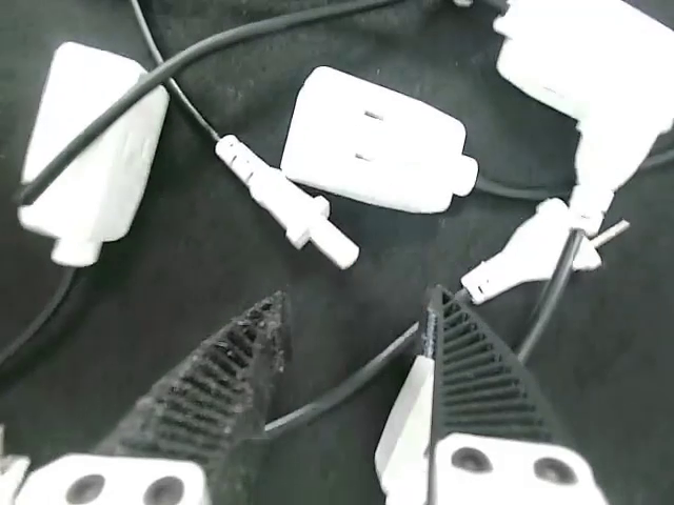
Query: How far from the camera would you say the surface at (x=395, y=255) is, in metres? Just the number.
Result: 0.157
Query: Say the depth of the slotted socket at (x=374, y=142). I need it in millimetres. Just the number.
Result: 134
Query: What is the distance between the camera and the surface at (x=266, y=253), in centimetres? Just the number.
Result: 15.5
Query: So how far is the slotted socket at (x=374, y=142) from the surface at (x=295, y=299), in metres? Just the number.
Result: 0.057
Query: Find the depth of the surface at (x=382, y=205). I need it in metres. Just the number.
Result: 0.146
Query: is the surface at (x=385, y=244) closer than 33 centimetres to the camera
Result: Yes
